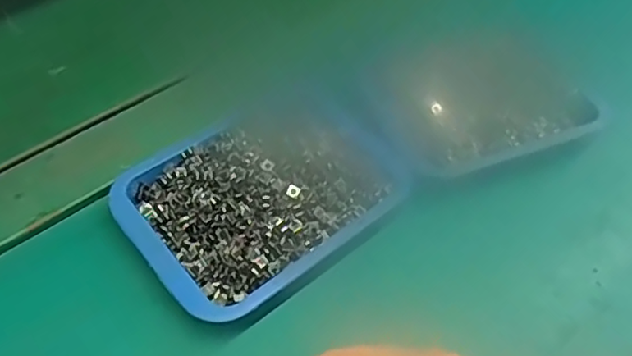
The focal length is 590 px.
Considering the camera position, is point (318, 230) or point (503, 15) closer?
point (318, 230)

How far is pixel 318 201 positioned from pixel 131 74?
203 mm

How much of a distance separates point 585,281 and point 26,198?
340mm

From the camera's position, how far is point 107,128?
15.41 inches

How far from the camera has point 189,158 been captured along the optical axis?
361mm

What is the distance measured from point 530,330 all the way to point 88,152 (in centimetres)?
29.1

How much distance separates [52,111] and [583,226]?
36.9 centimetres

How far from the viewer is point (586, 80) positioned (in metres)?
1.047

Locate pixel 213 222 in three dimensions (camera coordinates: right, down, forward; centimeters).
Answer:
(-5.7, 2.5, 32.9)

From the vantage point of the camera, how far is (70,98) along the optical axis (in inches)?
16.98

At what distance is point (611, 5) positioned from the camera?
2.987 feet

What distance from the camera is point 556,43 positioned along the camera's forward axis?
3.374 ft

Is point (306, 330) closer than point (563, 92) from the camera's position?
Yes

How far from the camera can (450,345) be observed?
0.358 m

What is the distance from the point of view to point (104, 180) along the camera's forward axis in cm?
37.5

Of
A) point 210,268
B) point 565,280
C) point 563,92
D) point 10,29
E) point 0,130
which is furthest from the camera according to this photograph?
point 563,92

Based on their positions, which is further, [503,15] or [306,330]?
[503,15]

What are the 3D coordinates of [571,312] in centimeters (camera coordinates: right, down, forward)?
(14.6, 7.7, 34.0)

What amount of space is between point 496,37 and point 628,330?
0.862 m

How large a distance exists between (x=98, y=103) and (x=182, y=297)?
193mm

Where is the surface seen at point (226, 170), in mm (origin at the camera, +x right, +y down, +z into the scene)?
(-53, -5, 348)

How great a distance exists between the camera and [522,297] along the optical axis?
0.354 metres

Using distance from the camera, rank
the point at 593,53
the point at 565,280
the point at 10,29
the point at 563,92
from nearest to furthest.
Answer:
1. the point at 565,280
2. the point at 10,29
3. the point at 593,53
4. the point at 563,92
